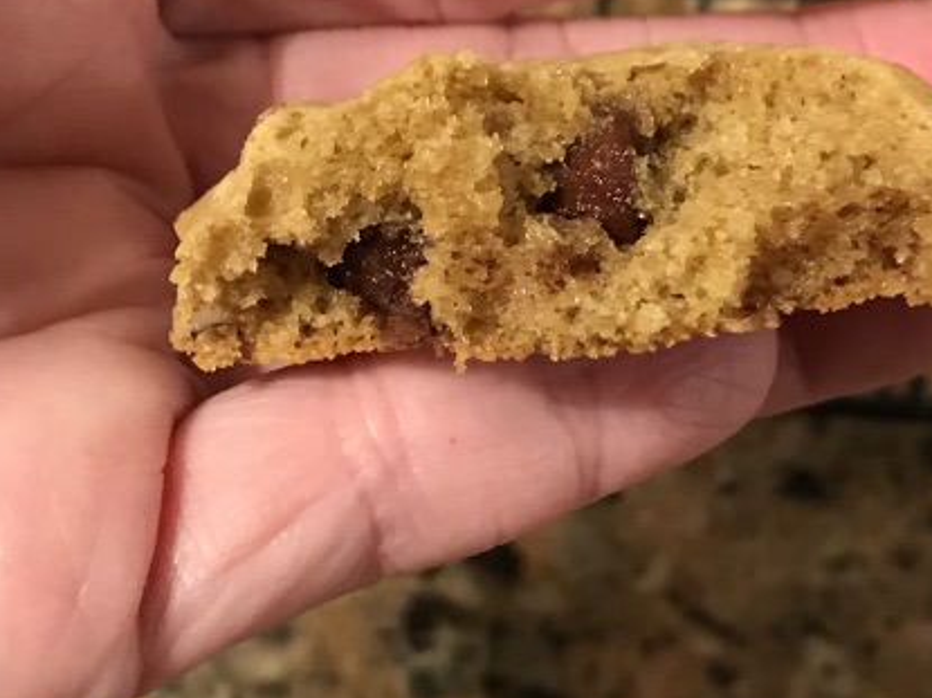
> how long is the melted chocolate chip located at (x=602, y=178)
0.5in
